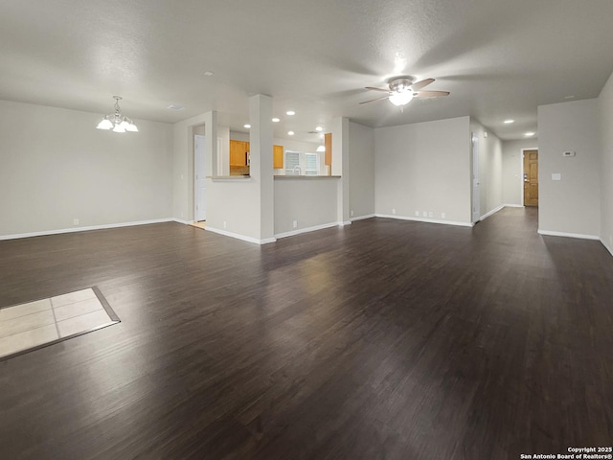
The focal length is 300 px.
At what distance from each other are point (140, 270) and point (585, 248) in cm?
678

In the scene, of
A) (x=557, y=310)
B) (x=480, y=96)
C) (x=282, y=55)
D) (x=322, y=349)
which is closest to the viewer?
(x=322, y=349)

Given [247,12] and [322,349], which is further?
[247,12]

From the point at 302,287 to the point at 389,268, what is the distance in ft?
4.32

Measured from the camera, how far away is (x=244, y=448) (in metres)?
1.31

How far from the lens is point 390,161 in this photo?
838 centimetres

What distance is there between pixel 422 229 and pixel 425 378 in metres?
5.45

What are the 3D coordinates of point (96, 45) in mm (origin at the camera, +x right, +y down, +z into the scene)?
(-2323, -2038, 3330)

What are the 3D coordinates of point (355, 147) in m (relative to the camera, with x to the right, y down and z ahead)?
(1.28, -2.15, 7.81)

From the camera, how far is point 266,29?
3008 mm

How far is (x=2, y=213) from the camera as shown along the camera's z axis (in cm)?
579

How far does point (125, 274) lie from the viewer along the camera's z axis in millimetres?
3799

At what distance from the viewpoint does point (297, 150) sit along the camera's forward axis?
445 inches

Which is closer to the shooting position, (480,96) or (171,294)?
(171,294)

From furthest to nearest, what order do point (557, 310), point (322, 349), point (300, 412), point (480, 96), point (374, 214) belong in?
1. point (374, 214)
2. point (480, 96)
3. point (557, 310)
4. point (322, 349)
5. point (300, 412)

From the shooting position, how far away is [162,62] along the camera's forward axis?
3816 millimetres

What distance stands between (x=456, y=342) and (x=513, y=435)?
838mm

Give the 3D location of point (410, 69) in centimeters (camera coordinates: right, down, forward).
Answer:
(138, -213, 401)

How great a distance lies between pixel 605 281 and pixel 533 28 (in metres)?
2.84

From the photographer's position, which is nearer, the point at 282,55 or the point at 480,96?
the point at 282,55

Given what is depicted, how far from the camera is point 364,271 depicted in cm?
384

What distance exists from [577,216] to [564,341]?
4955mm

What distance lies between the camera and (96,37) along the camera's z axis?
10.3 feet
